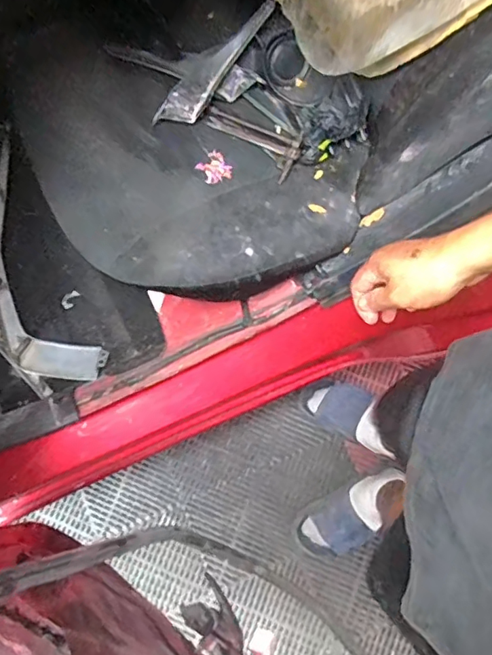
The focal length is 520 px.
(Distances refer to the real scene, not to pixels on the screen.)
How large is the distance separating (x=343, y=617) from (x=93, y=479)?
0.633 meters

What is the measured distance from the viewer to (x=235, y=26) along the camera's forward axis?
28.99 inches

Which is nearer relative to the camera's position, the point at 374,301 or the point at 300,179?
the point at 374,301

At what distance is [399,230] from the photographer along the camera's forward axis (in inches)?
26.41

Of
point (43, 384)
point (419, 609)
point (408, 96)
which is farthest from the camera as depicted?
point (43, 384)

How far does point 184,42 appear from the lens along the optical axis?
29.33 inches

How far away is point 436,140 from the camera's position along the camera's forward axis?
23.47 inches

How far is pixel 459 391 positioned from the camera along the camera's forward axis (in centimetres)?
48.9

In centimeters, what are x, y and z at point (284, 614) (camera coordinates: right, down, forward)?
(8.4, 63.6, 121.3)

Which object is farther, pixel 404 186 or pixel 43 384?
pixel 43 384

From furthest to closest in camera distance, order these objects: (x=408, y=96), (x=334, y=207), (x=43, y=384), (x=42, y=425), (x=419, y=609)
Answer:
(x=43, y=384), (x=42, y=425), (x=334, y=207), (x=408, y=96), (x=419, y=609)

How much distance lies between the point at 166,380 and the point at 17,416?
251 millimetres

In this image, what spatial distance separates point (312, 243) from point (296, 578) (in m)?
0.826

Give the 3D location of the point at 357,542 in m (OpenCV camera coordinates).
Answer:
(0.234, 0.452, 1.146)

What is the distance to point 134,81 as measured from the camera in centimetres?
74.8

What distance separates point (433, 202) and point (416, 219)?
0.031 meters

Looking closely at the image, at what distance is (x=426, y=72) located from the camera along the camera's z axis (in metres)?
0.632

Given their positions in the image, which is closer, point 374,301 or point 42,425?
point 374,301

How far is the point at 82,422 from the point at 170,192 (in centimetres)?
43.0

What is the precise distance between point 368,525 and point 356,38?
0.929 metres

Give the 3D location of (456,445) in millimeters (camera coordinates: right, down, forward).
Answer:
(181, 100, 465)

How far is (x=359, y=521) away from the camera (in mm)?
1140

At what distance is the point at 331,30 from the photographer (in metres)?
0.652
